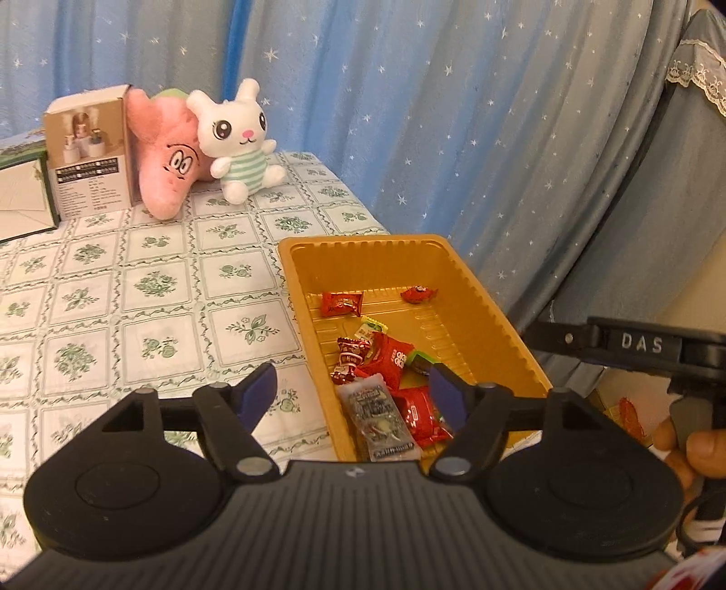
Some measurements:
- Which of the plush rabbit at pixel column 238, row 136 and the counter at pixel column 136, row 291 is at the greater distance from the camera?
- the plush rabbit
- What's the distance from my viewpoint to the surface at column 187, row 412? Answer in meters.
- 0.084 metres
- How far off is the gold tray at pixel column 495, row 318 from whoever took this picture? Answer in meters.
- 0.337 metres
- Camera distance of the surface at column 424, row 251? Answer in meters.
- 0.420 metres
